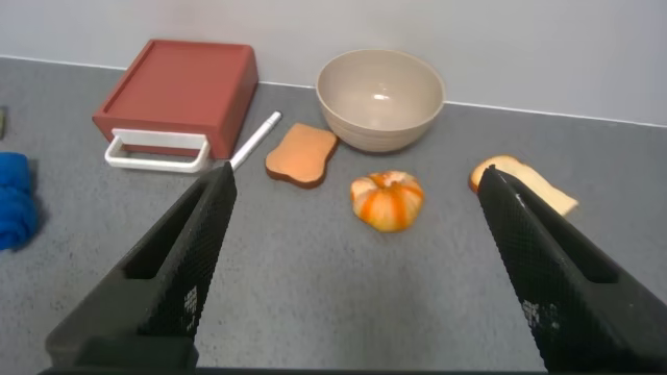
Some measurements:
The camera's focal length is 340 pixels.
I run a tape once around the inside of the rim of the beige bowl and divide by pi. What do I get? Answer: 19 centimetres
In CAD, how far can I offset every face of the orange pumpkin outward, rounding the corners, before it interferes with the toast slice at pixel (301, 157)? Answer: 4 centimetres
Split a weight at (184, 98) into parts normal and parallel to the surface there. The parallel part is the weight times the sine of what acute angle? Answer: 1 degree
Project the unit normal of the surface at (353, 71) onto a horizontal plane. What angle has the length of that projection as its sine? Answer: 64 degrees
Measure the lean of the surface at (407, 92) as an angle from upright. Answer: 32 degrees
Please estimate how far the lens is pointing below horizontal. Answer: 54 degrees
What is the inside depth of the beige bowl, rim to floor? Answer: 8 centimetres
